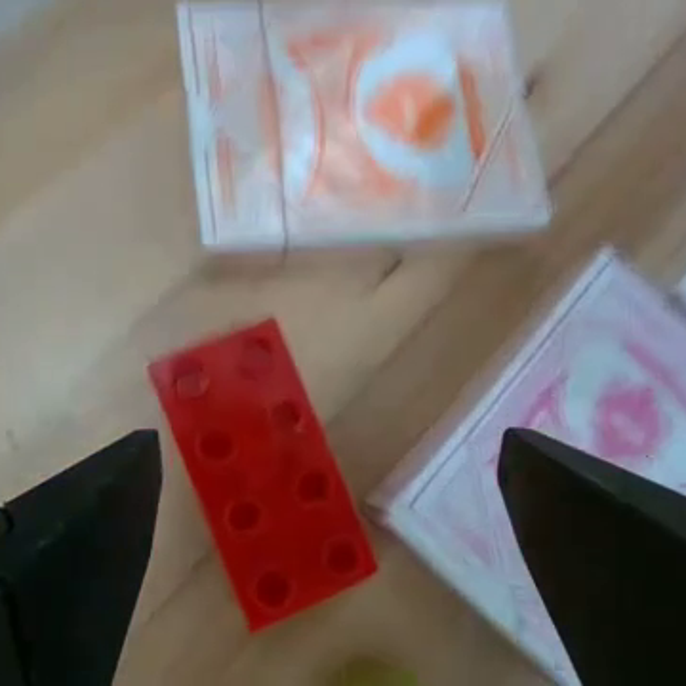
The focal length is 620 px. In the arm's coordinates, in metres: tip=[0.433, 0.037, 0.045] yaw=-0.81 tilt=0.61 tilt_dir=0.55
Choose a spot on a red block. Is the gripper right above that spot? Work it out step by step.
Red block: at (263, 467)
Spot straight below the gripper: (309, 466)
Error right in the picture: about -0.011 m
Error up in the picture: about 0.000 m
Picture right, in the arm's axes = (cos(yaw), sin(yaw)) = (cos(-0.81), sin(-0.81)) = (0.689, -0.724)
Picture up, in the arm's axes = (-sin(yaw), cos(yaw)) = (0.724, 0.689)
Move = error right * picture right + error up * picture up = -0.011 * (0.689, -0.724) + 0.000 * (0.724, 0.689) = (-0.008, 0.008) m
New position = tip + move = (0.433, 0.037) + (-0.008, 0.008) = (0.425, 0.045) m
Distance to move = sqrt((-0.008)^2 + 0.008^2) = 0.011 m
Lined up (within 0.02 m)? 0.011 < 0.02, so yes
